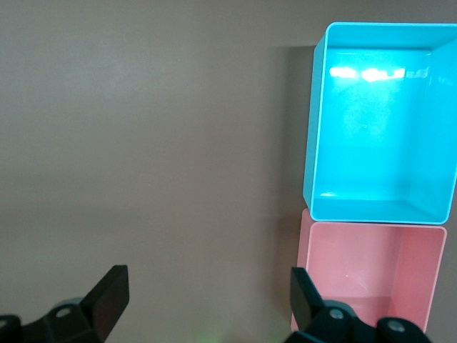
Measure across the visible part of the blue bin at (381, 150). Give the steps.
True size: about 32.6 cm
Opposite edges: (378, 221), (384, 23)
Size in the image = sqrt((384 - 378)^2 + (221 - 23)^2) = 198 px
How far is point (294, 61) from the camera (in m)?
0.527
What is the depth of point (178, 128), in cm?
56.0
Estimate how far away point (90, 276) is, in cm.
63.9
